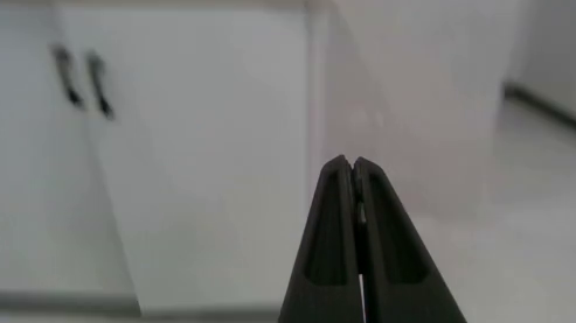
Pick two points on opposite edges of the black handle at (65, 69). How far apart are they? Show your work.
Actual size ≈ 10.7 cm
Edge pixels: (59, 46), (76, 106)
Size in pixels = √((76 − 59)² + (106 − 46)²) = 62 px
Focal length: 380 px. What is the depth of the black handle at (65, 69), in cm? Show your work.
Depth = focal length × actual size ÷ size in pixels = 380 × 10.7 ÷ 62 = 65.6 cm
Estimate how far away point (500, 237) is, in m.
1.279
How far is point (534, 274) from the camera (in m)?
1.133
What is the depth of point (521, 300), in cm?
105.2
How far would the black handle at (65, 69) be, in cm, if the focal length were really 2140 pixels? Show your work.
Depth = focal length × actual size ÷ size in pixels = 2140 × 10.7 ÷ 62 = 369.3 cm
